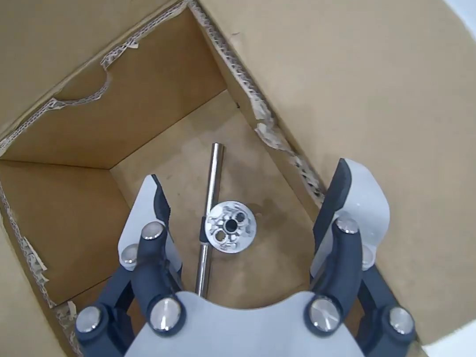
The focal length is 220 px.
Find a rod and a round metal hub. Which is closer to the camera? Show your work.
Rod: pixel (213, 187), depth ≈ 29.2 cm
Round metal hub: pixel (231, 226), depth ≈ 24.2 cm
Comparison: 24.2 < 29.2
Answer: round metal hub
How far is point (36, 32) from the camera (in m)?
0.130
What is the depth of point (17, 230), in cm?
17.3
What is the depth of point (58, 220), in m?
0.211
